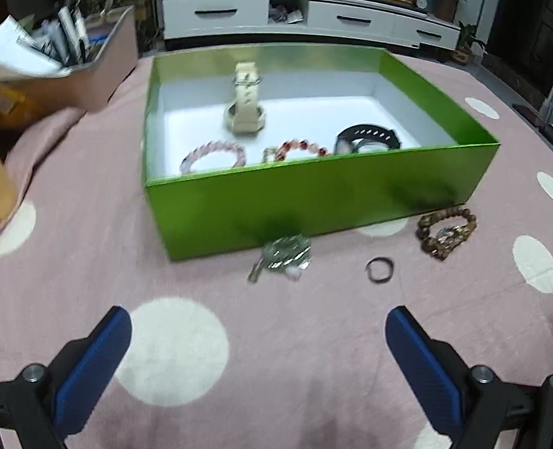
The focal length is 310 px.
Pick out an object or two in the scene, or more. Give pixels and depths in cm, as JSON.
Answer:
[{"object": "green box", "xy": [308, 202], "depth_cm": 19.4}]

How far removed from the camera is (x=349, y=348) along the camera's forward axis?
0.18m

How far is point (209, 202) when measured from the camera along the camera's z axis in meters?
0.17

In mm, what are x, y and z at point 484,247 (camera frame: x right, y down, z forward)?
(187, 22, 235)

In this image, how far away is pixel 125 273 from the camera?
0.637ft

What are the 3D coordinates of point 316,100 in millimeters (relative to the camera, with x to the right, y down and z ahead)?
(51, -151, 360)

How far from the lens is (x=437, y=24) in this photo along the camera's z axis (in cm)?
163.4

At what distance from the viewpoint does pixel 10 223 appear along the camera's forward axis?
20.6 centimetres

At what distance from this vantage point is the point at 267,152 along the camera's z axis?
25.9cm

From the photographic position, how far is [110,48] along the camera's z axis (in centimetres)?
31.3

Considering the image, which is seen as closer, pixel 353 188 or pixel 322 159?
pixel 322 159

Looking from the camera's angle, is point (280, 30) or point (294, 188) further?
point (280, 30)

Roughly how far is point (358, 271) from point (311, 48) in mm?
251

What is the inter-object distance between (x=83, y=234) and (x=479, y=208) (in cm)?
36.1

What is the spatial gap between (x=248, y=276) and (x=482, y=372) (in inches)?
6.20

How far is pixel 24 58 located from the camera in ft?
0.71

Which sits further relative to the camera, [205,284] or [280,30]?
[280,30]

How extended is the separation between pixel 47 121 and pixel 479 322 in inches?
18.29
